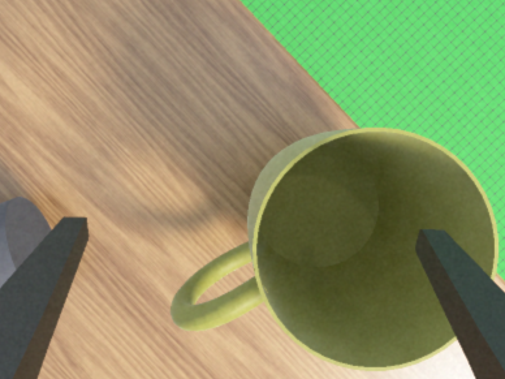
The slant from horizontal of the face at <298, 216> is 0°.
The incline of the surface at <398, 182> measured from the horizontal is 84°.
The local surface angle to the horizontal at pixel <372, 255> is 81°.
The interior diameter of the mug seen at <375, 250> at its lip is 8.1 cm.
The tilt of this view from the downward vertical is 7°.
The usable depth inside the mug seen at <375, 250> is 10.3 cm.
